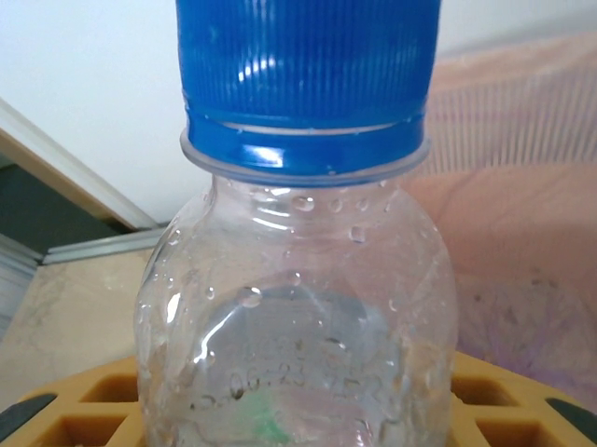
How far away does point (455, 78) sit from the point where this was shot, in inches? 8.9 in.
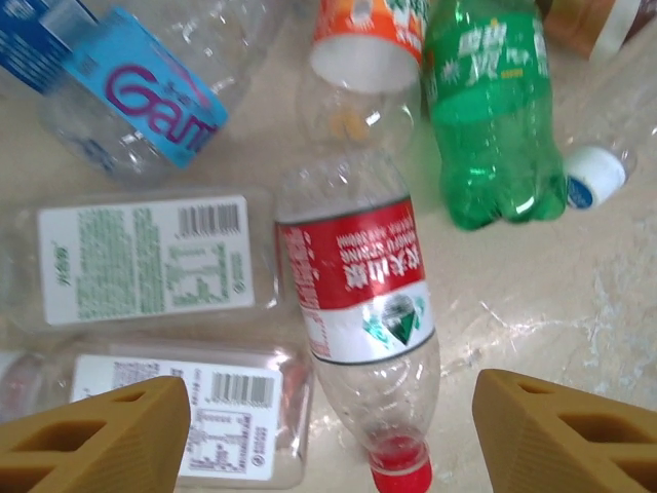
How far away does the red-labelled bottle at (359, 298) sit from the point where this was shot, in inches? 6.6 in.
